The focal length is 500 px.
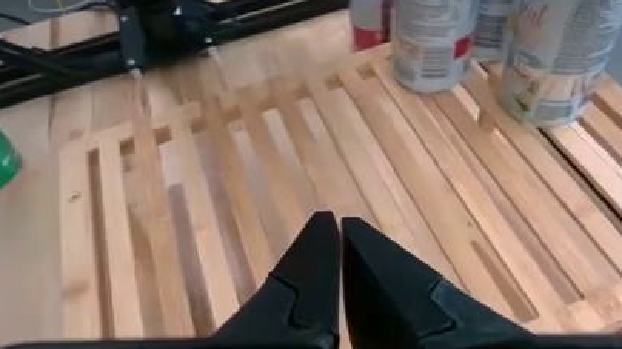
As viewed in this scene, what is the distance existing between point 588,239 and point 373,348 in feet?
0.844

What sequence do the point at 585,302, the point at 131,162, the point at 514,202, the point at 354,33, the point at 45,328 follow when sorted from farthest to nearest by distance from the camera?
the point at 354,33, the point at 45,328, the point at 131,162, the point at 514,202, the point at 585,302

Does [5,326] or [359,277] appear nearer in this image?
[359,277]

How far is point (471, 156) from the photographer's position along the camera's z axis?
0.330 metres

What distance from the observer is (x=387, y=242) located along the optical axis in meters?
0.090

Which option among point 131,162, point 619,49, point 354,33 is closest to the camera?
point 131,162

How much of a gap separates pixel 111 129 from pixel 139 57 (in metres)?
0.319

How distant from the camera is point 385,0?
56.1 cm

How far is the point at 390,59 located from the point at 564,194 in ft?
0.545

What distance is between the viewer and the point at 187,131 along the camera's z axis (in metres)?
0.370

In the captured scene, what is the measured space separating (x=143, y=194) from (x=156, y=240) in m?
0.040

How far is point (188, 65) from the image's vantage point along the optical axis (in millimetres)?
676

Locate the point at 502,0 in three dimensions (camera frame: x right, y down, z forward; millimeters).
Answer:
(129, -117, 330)

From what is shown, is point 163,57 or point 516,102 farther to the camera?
point 163,57

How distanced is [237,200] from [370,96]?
0.423 feet

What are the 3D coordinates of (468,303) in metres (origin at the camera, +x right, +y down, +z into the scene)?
(0.021, 0.017, 0.068)

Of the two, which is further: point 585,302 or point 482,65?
point 482,65

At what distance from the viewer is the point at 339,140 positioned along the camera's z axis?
351 millimetres

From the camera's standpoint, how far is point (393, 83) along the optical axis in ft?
1.243

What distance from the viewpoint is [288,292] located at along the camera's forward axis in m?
0.070

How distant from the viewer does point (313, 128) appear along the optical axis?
36.2 cm

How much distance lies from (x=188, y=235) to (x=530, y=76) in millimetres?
237

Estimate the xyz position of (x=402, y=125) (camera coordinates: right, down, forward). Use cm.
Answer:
(6.5, -3.5, 35.4)
